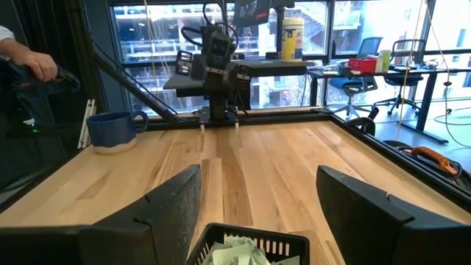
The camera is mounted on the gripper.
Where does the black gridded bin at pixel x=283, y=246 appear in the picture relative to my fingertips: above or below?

below

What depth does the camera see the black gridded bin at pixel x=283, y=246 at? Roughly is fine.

25 cm

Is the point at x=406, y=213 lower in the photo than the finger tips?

yes

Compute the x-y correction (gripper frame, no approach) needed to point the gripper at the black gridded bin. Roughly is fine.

right 4 cm, down 15 cm

